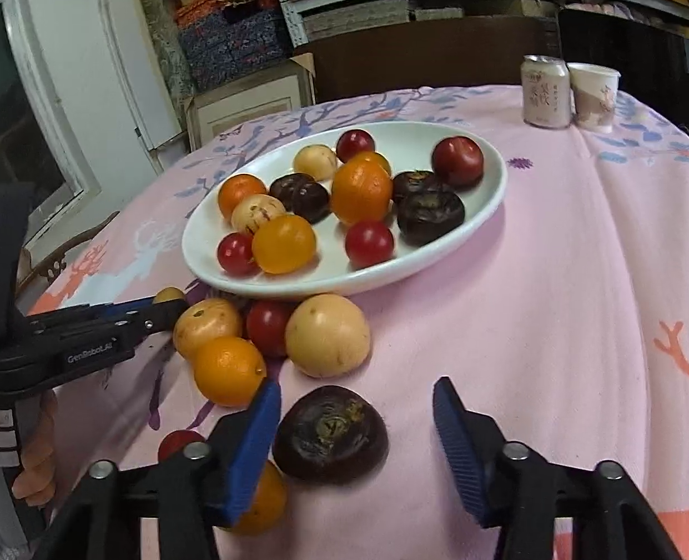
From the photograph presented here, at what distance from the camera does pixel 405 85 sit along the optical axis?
1029mm

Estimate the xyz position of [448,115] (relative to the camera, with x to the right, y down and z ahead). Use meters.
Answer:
(0.140, -0.228, 0.416)

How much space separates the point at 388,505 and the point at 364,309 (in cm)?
11.0

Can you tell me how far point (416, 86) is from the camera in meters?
1.02

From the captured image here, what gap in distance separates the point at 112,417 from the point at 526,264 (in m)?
0.28

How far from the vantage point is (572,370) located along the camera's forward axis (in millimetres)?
128

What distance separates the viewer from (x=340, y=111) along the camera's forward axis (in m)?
0.54

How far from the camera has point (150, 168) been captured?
1.28 metres

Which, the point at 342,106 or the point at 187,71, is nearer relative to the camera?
the point at 342,106

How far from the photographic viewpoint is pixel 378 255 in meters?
0.19

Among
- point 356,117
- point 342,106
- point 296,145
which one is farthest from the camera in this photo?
point 342,106

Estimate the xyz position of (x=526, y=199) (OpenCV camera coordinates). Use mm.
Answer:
(143, -65, 238)

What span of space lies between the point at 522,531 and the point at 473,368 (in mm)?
110

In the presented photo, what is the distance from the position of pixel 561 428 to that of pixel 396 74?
3.910 feet

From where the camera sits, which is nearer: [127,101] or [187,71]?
[127,101]

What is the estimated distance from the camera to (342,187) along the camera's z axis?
217 mm

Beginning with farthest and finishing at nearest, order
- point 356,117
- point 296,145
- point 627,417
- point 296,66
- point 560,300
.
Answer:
point 296,66
point 356,117
point 296,145
point 560,300
point 627,417

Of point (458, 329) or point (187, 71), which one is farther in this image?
point (187, 71)

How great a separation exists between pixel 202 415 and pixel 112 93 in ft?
4.91

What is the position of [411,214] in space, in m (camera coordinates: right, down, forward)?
(0.040, -0.039, 0.201)

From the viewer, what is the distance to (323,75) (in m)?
1.09

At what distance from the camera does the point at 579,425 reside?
108 millimetres

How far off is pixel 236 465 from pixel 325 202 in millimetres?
215
